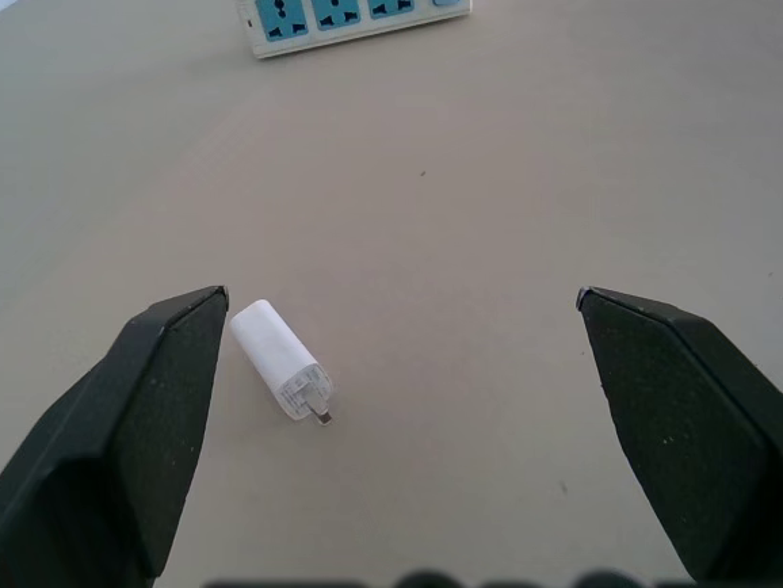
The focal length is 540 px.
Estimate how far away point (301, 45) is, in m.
0.40
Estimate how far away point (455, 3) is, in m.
0.38
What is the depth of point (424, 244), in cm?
28.4
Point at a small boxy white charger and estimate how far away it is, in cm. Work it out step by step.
Location: (286, 365)
Endpoints: (244, 310), (327, 422)
Size in the image = √((327 - 244)² + (422 - 310)²) = 139 px
Real size ≈ 6.1 cm
Depth = focal length × real size / size in the image = 540 × 6.1 / 139 = 23.7 cm
